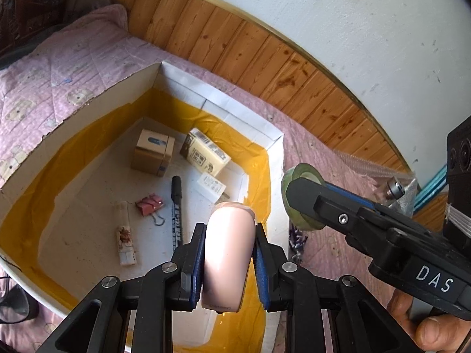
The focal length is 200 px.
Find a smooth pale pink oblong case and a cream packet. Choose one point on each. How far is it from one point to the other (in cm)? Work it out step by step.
Smooth pale pink oblong case: at (228, 254), depth ≈ 8.6 cm
Cream packet: at (205, 151), depth ≈ 29.6 cm
Gap in the image plane ≈ 7.9 cm
Depth gap = 29.6 − 8.6 = 21.0 cm
Distance = √(gap in the image plane² + depth gap²) = √(7.9² + 21.0²) = 22.4 cm
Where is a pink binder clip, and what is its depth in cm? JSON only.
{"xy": [150, 205], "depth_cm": 24.0}
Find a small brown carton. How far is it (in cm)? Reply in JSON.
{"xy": [153, 153], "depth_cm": 24.8}
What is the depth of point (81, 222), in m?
0.190
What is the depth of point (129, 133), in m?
0.295
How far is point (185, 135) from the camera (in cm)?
33.3
